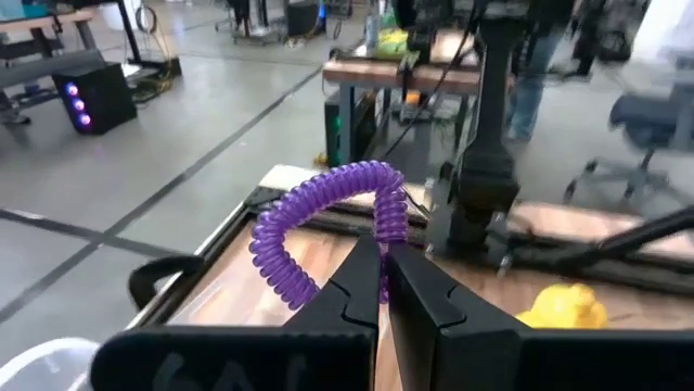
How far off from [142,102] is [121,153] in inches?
42.75

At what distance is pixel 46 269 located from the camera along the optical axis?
1.670 m

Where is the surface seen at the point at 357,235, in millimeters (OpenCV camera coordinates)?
(13, 59, 575)

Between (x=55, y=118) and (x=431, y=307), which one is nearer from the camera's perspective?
(x=431, y=307)

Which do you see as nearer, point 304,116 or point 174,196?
point 174,196

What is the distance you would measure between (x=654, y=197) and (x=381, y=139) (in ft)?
5.564

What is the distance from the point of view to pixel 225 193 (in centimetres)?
221.0

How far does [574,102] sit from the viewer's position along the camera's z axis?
336.6cm

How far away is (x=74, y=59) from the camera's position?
2.921 meters

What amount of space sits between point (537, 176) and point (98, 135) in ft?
11.103

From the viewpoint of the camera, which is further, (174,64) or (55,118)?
(174,64)

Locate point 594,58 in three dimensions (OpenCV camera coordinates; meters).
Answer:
(0.892, -0.510, 1.262)

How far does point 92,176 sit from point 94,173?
5.0cm

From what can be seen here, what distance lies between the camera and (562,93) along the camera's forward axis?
3576 mm

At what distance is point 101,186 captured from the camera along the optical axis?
2282mm

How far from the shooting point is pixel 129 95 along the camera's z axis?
3.088 m

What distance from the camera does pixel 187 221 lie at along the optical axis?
1982 mm

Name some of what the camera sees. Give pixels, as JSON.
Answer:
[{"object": "coiled purple ring", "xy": [324, 222]}]
